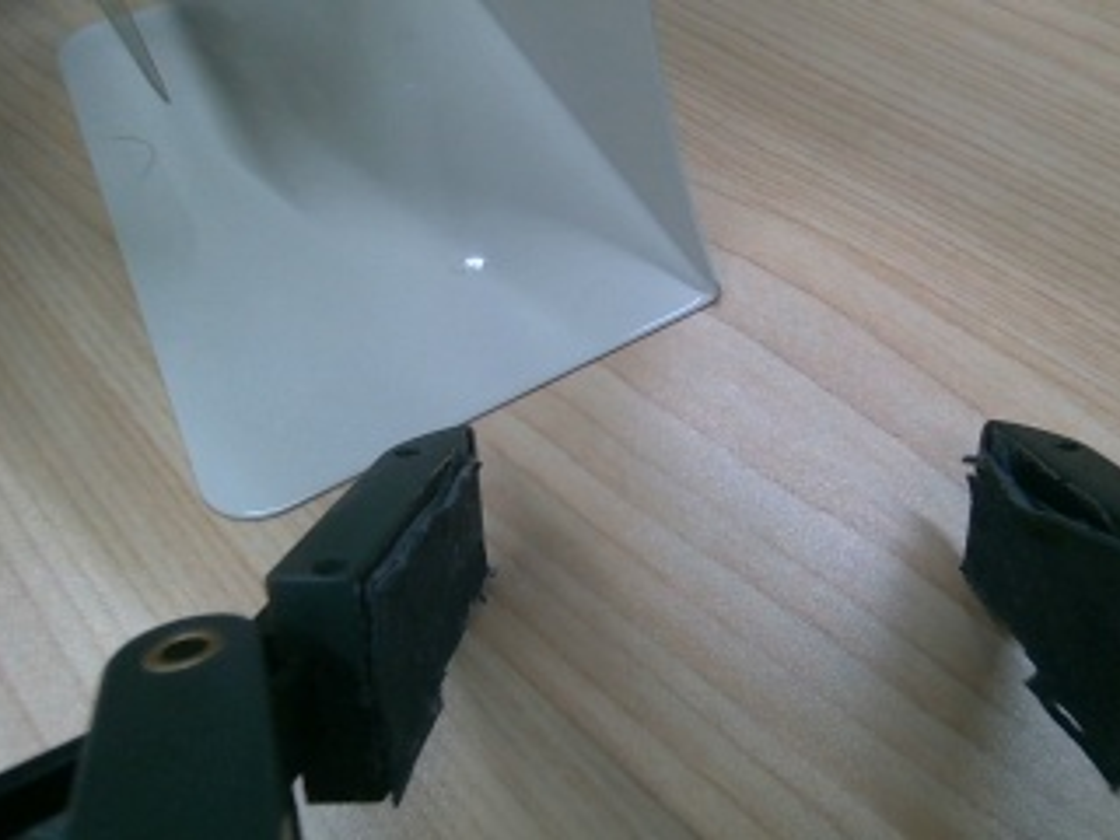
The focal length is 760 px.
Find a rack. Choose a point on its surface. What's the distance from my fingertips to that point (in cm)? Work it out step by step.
Where the fingertips would meet: pixel (723, 464), depth ~ 11.2 cm
Rack: pixel (397, 264), depth ~ 13.3 cm
Ahead = object depth - fingertip depth = 13.3 - 11.2 = 2.1 cm
Right of the fingertips ~ -5.5 cm
Down from the fingertips ~ -3.4 cm
Total distance = sqrt(ahead**2 + right**2 + down**2) = sqrt(2.1**2 + (-5.5)**2 + (-3.4)**2) = 6.8 cm
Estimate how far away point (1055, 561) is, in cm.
7.5
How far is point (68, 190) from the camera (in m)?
0.142
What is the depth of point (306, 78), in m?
0.157
